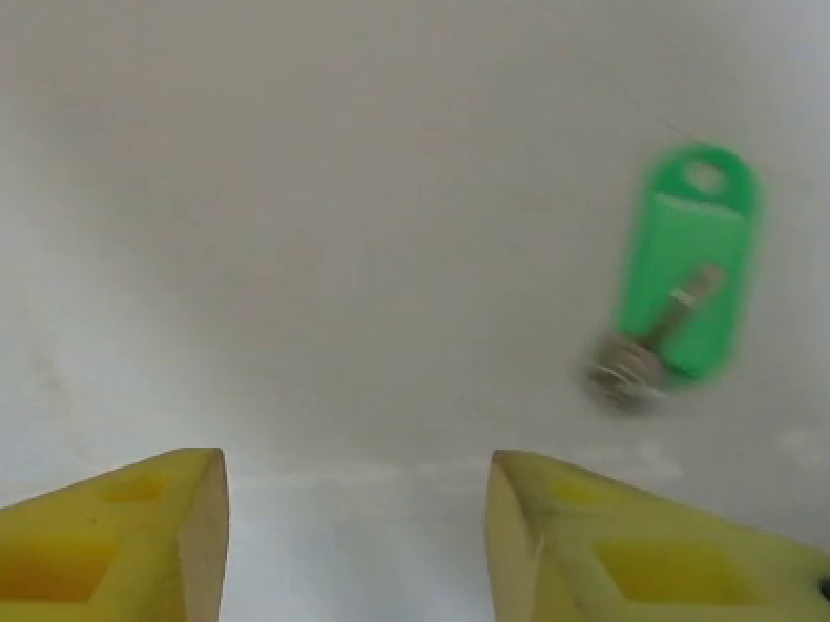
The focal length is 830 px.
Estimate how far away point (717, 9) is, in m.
0.158
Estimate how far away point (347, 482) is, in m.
0.184
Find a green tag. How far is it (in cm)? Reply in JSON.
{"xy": [702, 196], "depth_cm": 16.1}
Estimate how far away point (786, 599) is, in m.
0.061
